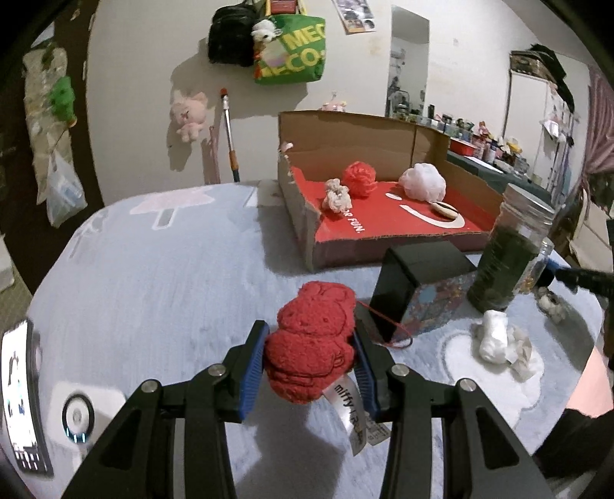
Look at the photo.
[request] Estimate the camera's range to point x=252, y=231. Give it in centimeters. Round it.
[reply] 28cm
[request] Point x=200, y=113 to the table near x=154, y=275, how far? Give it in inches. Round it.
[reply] 41in
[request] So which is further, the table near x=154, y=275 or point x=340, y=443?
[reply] the table near x=154, y=275
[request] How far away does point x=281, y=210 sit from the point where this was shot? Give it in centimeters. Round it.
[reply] 33cm
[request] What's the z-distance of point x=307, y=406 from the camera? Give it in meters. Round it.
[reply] 0.13m
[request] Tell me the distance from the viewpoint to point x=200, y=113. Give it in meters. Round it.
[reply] 0.87m
